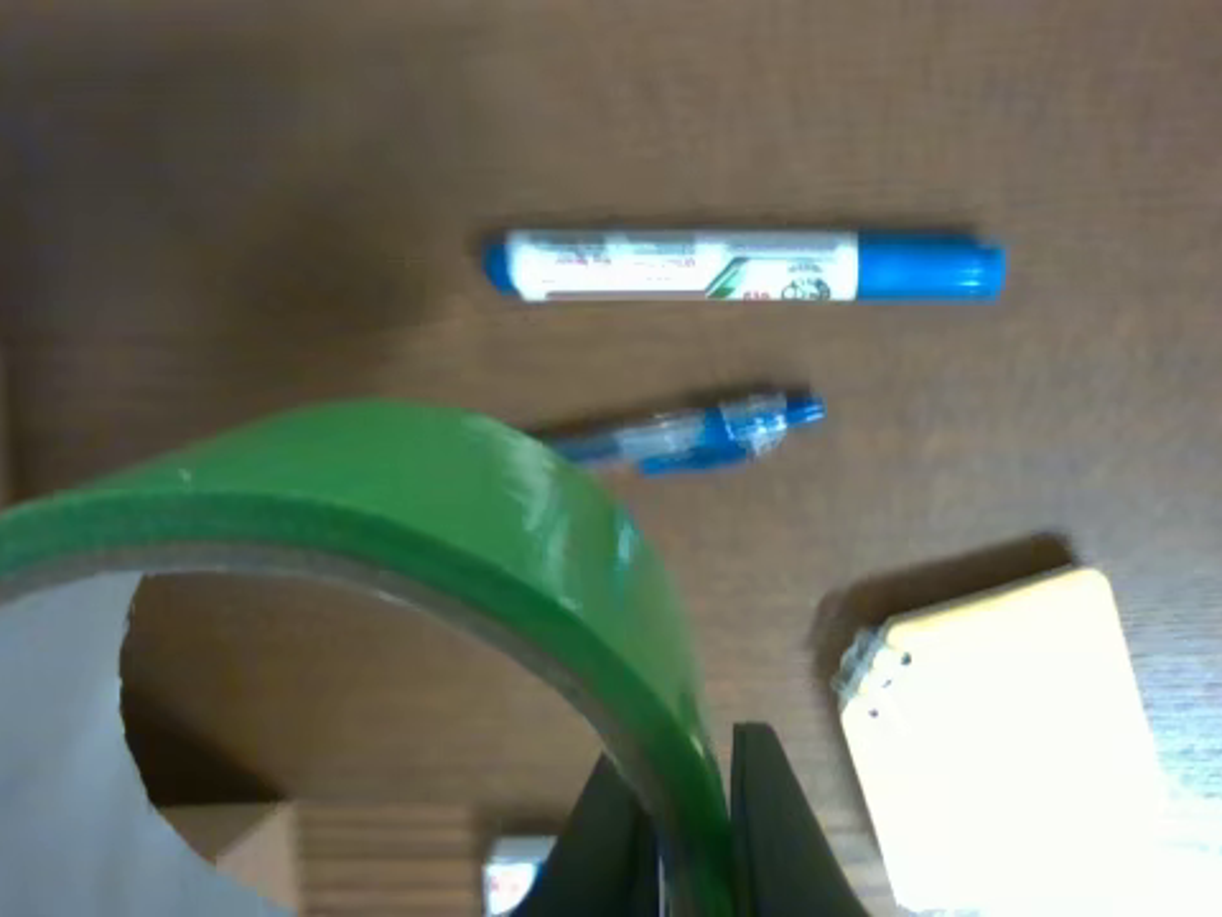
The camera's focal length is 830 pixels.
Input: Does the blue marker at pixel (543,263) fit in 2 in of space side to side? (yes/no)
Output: yes
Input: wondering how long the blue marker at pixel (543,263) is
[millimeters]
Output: around 142 mm
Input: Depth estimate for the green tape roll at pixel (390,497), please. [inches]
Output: around 3 in
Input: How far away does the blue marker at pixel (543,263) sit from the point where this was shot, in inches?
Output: around 9 in
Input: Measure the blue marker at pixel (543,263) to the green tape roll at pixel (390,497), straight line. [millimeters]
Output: around 162 mm
